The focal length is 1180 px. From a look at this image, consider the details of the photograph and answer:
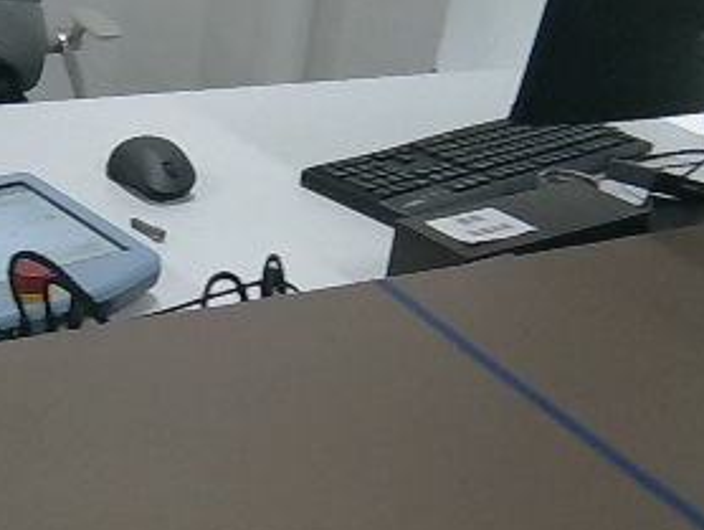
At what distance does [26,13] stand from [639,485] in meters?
1.877

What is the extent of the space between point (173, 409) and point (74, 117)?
2.469ft

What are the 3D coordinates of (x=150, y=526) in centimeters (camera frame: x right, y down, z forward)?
(-8.6, 11.2, 49.4)

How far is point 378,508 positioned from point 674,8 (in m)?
0.623

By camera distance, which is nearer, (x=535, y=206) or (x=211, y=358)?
(x=211, y=358)

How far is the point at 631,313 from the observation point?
30.02 inches

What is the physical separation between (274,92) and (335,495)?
0.954 metres

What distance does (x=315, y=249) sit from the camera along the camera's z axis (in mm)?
1034

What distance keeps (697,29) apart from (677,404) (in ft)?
1.560

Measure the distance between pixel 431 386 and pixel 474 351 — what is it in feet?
0.179

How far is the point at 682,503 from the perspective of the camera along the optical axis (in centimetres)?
57.9

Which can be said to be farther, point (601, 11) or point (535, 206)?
point (535, 206)

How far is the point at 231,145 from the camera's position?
124.7cm

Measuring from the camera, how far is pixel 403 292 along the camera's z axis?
0.741m

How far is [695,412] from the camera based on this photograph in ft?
2.167

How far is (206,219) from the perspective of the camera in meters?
1.063

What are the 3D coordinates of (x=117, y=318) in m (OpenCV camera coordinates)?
(-0.176, 0.039, 0.871)

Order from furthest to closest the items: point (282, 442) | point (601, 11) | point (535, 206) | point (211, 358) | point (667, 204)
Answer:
point (667, 204) > point (535, 206) > point (601, 11) > point (211, 358) > point (282, 442)

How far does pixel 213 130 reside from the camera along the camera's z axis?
1.281 meters

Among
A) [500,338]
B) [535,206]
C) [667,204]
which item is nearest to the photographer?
[500,338]

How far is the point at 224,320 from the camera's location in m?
0.675

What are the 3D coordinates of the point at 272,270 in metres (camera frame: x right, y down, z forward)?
(-0.054, 0.003, 0.797)

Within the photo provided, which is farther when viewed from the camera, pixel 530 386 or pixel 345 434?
pixel 530 386
